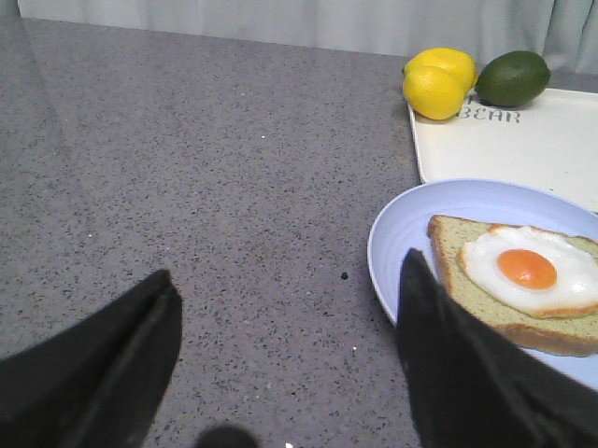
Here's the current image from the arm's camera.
Input: Guess how far the spot at (x=129, y=345) is from the lens. In inches, please.
Output: Approximately 3 inches.
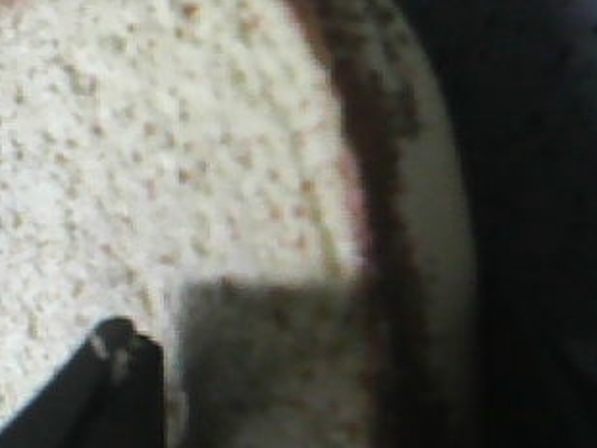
Input: Guess how far the spot at (x=251, y=197) is from the lens. In inches, please.
Output: Approximately 4 inches.
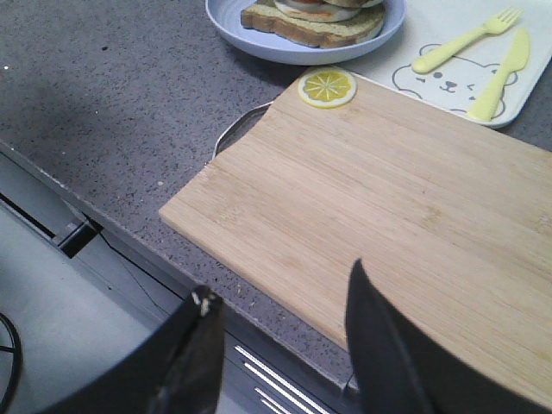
Input: Guess how far the spot at (x=285, y=228) is from the lens. In inches, please.
Output: Approximately 13 inches.
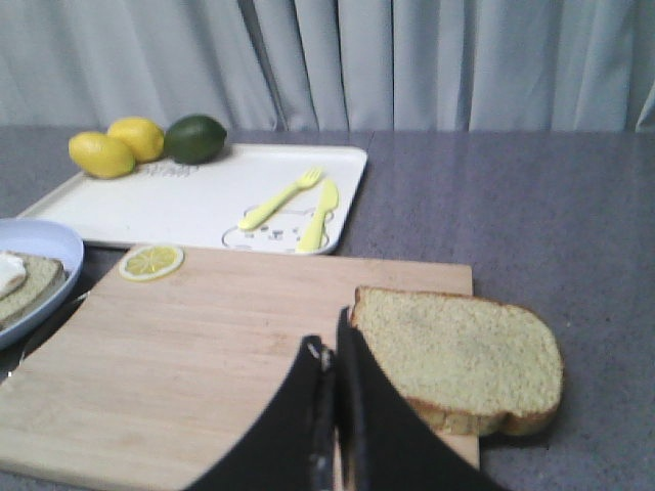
Input: Guess how far the spot at (x=488, y=162) is from the lens. In inches, please.
Output: Approximately 26 inches.
